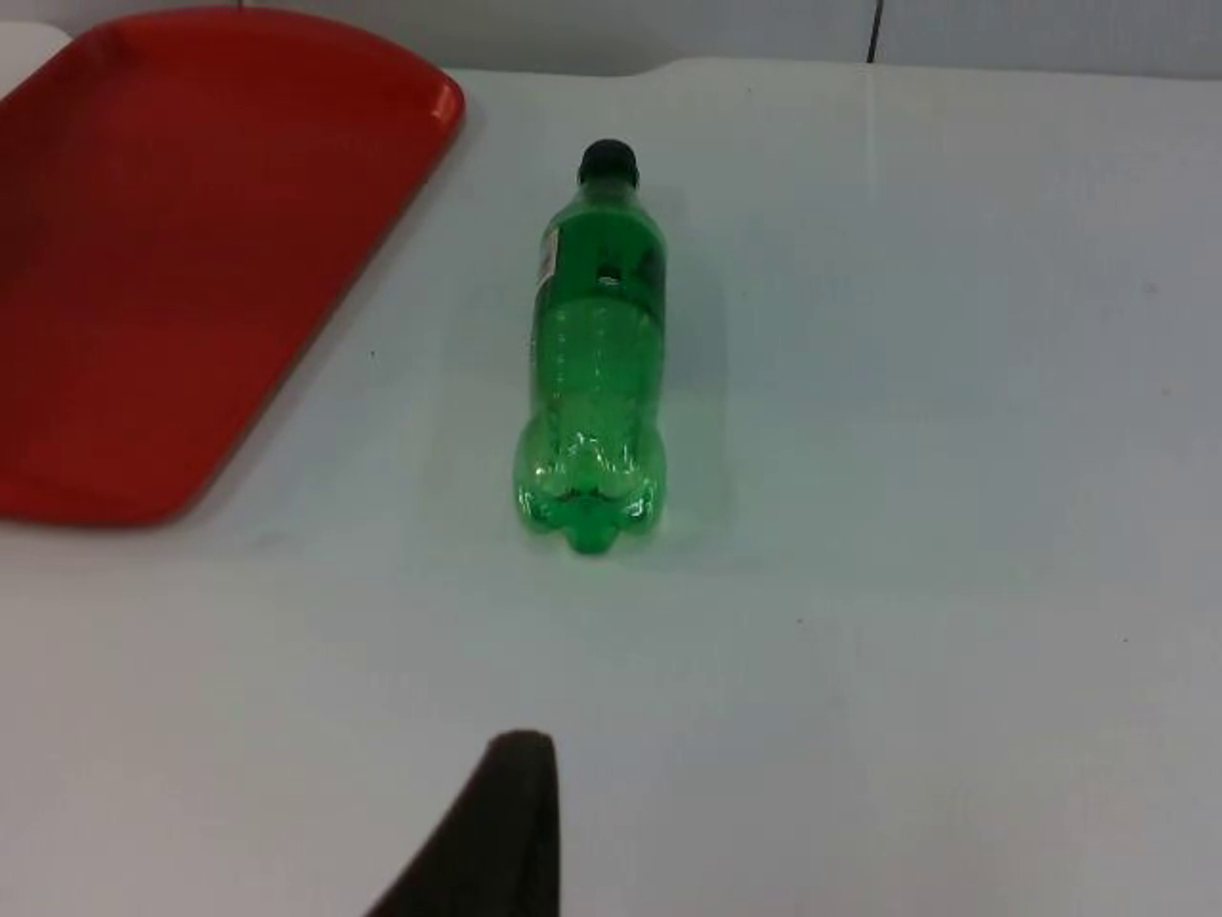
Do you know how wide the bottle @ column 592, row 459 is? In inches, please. 2.2 in
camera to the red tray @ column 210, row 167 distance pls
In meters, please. 0.655 m
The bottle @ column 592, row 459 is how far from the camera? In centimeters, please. 44.9 cm
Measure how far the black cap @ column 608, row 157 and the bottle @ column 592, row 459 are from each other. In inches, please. 8.5 in
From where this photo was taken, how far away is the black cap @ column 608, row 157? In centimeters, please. 59.5 cm
